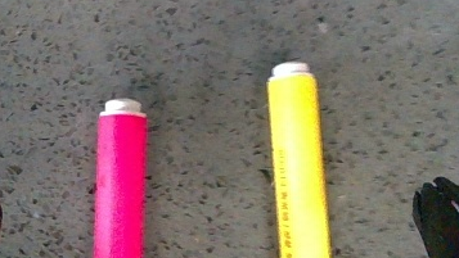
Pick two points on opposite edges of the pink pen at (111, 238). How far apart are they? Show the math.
Actual span ≈ 1.4 cm
Edges: (95, 238), (141, 239)
Span in pixels = √((141 − 95)² + (239 − 238)²) = 46 px
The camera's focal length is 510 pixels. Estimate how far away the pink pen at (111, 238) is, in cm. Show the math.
Depth = focal length × actual span ÷ span in pixels = 510 × 1.4 ÷ 46 = 15.5 cm
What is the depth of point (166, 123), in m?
0.175
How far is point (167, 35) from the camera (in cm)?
18.2
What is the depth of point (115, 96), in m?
0.178
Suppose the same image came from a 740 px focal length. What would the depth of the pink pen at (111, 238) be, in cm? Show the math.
Depth = focal length × actual span ÷ span in pixels = 740 × 1.4 ÷ 46 = 22.5 cm
